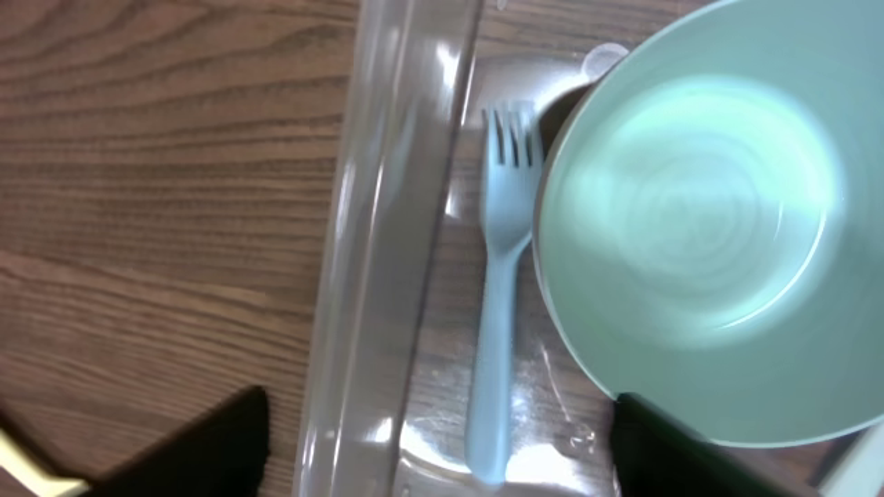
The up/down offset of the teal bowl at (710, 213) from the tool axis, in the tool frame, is 1.4 cm up.
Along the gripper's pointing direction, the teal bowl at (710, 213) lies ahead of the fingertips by 7.8 cm.
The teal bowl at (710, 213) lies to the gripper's right.
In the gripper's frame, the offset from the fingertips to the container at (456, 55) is 0.5 cm to the right, 6.3 cm up and 12.2 cm forward.
